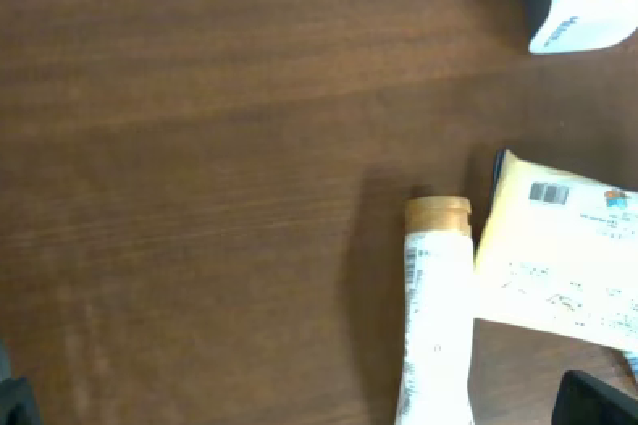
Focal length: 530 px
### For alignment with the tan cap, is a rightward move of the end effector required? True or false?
true

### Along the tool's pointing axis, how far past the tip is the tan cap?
26.6 cm

